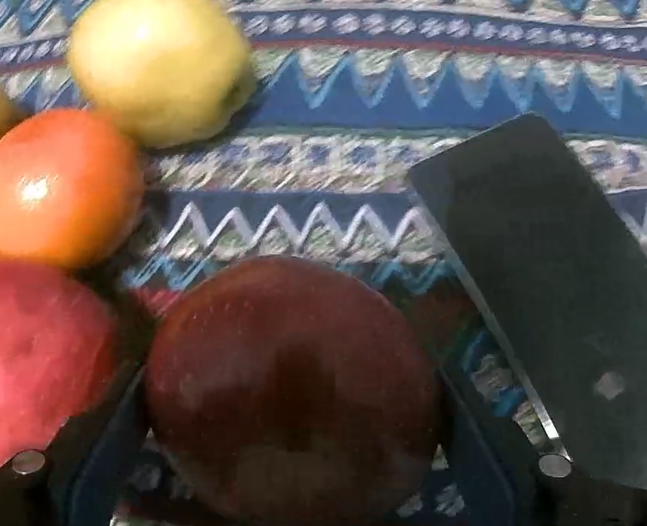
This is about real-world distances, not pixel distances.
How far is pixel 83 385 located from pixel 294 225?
9.9 cm

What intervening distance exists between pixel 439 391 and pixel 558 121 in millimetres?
149

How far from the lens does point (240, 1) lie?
0.21 m

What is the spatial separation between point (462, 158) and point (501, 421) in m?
0.12

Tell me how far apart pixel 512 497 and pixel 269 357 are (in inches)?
2.06

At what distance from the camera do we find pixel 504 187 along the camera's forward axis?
16.8 cm

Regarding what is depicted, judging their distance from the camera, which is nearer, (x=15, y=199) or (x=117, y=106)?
(x=15, y=199)

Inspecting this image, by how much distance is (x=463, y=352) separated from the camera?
154mm

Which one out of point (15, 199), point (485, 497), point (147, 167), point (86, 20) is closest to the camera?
point (485, 497)

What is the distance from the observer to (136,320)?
16.5cm

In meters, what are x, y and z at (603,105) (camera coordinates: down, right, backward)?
(-0.074, 0.136, -0.185)

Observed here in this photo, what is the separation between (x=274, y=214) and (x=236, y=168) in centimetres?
2.7

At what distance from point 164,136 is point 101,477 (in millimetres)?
133

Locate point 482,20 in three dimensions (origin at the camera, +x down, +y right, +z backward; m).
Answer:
(-0.122, 0.083, -0.204)

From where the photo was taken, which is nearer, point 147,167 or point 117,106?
point 117,106

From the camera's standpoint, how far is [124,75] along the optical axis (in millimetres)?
147

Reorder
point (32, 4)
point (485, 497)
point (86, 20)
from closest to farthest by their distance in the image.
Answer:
point (485, 497), point (86, 20), point (32, 4)

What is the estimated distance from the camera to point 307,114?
195 mm

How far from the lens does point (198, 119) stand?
0.547 ft

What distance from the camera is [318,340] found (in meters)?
0.09

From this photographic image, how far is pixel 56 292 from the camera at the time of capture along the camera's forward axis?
0.372 feet

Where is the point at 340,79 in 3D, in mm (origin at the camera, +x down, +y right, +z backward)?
(-83, 8, -201)

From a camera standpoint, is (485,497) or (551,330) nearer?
(485,497)
